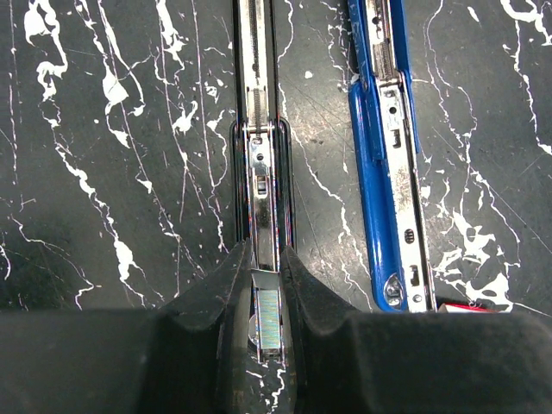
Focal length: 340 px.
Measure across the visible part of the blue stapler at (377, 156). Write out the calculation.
Real size ≈ 3.4 cm
Edge pixels: (357, 159), (415, 153)
Size in the image = √((415 − 357)² + (159 − 153)²) = 58 px
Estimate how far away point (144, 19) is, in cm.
20.4
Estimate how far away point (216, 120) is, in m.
0.21
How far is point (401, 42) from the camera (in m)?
0.18
